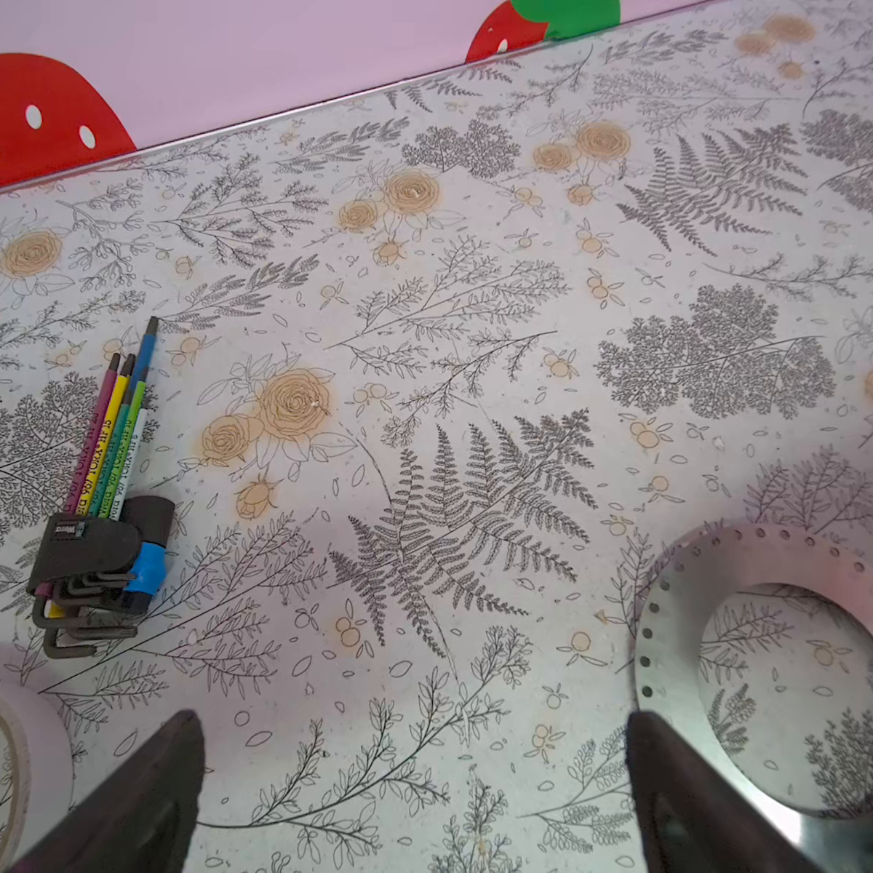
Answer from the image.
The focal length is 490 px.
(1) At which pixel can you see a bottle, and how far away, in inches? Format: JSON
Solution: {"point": null, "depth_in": null}
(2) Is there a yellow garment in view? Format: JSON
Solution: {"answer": false}
